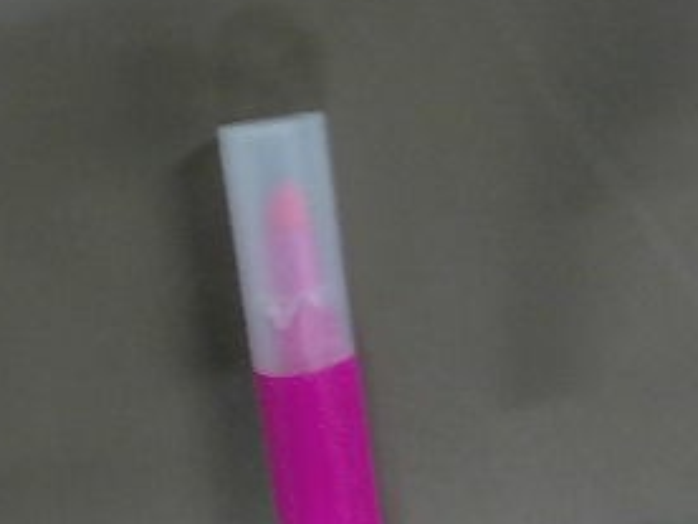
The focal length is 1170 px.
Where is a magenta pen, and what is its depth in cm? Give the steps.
Pixel: (279, 173)
Edges: (271, 476), (373, 461)
Span in pixels = √((373 − 271)² + (476 − 461)²) = 103 px
Real span ≈ 1.5 cm
Depth = focal length × real span / span in pixels = 1170 × 1.5 / 103 = 17.0 cm
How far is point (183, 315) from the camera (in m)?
0.180
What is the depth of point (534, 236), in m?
0.174
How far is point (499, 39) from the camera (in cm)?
16.9
